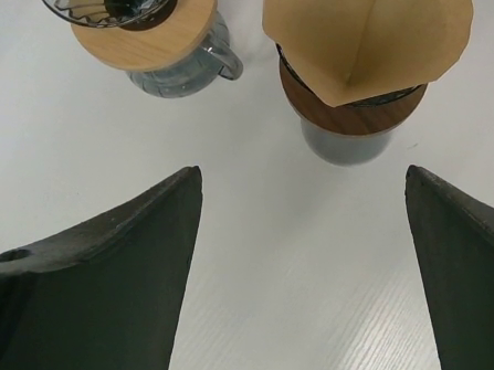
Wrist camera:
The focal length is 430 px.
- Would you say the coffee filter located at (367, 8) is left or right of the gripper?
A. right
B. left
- A.
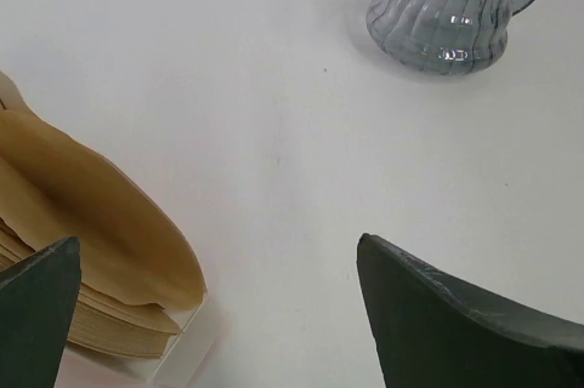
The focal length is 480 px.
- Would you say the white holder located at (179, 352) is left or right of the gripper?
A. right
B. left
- B.
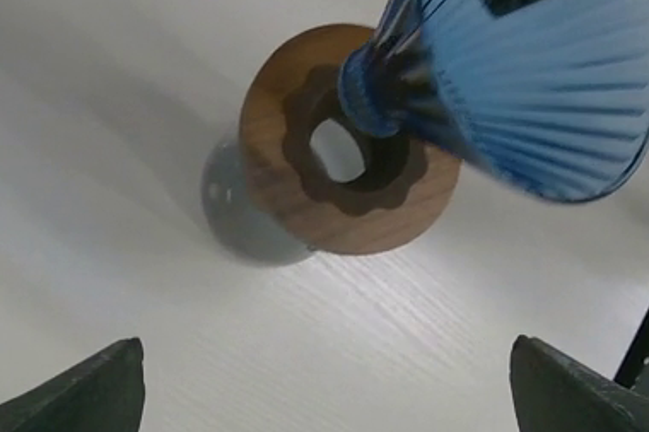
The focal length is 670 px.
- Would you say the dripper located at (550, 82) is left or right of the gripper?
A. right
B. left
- A.
